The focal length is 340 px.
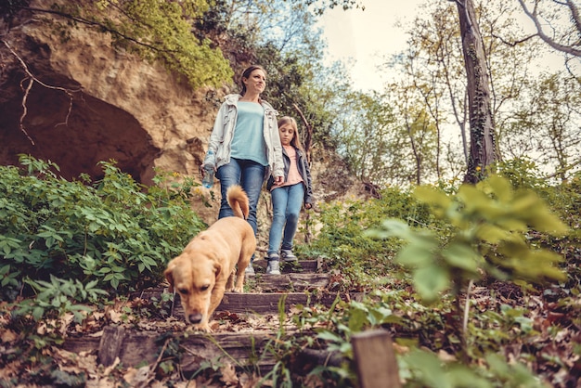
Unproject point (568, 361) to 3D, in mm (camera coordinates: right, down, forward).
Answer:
(1379, 831, 1668)

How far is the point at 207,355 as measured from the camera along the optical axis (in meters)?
2.21

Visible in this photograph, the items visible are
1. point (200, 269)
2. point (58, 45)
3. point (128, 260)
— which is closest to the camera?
point (200, 269)

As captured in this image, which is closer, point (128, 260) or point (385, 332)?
point (385, 332)

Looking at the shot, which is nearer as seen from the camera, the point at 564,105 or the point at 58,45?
the point at 58,45

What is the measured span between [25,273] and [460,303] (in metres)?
3.90

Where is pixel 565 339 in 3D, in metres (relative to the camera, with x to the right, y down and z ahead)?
(1.56, 0.82, 1.91)

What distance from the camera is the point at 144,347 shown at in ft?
7.41

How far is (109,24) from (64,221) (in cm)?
471

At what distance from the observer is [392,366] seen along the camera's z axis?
1128 millimetres

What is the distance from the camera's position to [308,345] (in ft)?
6.39

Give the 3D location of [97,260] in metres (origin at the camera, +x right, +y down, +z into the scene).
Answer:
(-1.89, 0.65, 3.30)

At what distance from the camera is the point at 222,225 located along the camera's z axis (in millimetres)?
3672

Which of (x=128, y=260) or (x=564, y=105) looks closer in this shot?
(x=128, y=260)

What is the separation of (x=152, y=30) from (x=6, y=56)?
3.27 metres

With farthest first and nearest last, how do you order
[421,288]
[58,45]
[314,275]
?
[58,45] → [314,275] → [421,288]

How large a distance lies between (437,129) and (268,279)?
65.4 ft

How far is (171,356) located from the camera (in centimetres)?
220

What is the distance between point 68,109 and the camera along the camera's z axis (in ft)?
25.5

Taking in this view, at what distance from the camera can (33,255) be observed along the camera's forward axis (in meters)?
3.19

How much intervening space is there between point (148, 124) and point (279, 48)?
24.2ft

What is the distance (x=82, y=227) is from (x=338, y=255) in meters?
3.93

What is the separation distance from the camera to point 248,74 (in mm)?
5250
